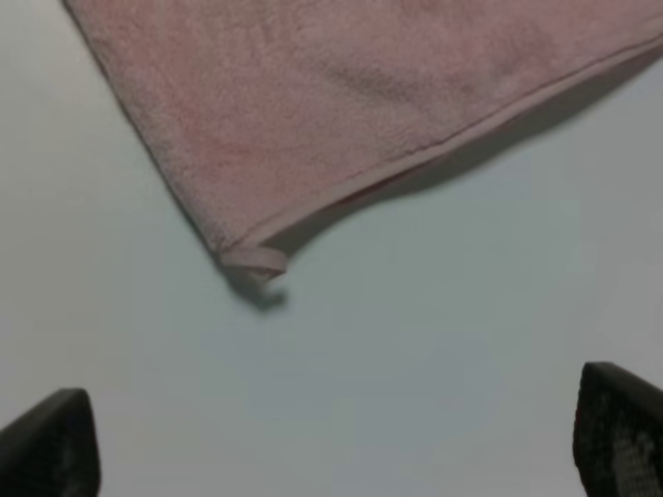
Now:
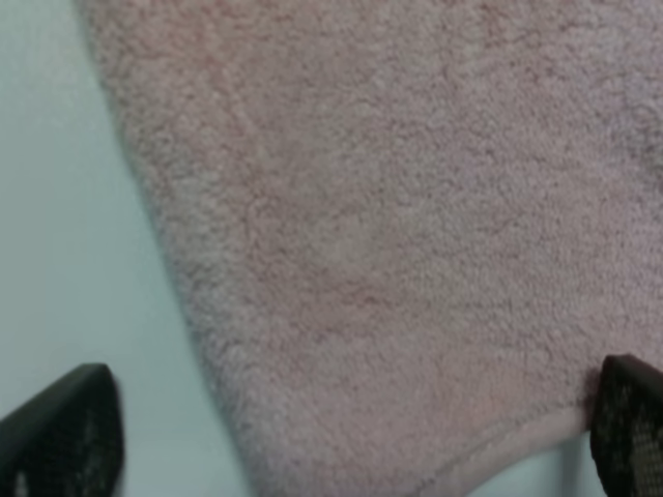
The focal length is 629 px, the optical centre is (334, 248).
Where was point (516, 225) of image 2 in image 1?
[300, 110]
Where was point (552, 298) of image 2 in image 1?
[322, 139]
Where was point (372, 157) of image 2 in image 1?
[231, 89]
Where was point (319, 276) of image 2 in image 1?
[216, 139]
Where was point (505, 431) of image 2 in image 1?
[311, 197]
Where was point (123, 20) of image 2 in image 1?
[118, 46]
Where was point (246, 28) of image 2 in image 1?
[168, 43]
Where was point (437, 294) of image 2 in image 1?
[271, 143]
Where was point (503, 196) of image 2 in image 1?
[292, 98]
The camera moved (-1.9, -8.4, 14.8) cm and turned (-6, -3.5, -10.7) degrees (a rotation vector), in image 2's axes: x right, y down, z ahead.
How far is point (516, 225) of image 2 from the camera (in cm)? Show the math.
Match in image 1: (300, 110)
Lens distortion: small
Without the rotation = (300, 110) rotated by (6, 3.5, 10.7) degrees = (371, 39)
Shift in y = 39 - 225 = -186 px
Pixels from centre = 39 - 248 = -209 px
Depth = (focal length * move down - pixels from centre * move ahead) / shift = (629 * (-8.4) - (-209) * 14.8) / (-186) = (-5283.6 - (-3093.2)) / (-186) = -2190.4 / (-186) = 11.8 cm
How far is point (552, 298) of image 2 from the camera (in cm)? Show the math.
Match in image 1: (322, 139)
Lens distortion: small
Without the rotation = (322, 139) rotated by (6, 3.5, 10.7) degrees = (388, 73)
Shift in y = 73 - 298 = -225 px
Pixels from centre = 73 - 248 = -175 px
Depth = (focal length * move down - pixels from centre * move ahead) / shift = (629 * (-8.4) - (-175) * 14.8) / (-225) = (-5283.6 - (-2590)) / (-225) = -2693.6 / (-225) = 12.0 cm
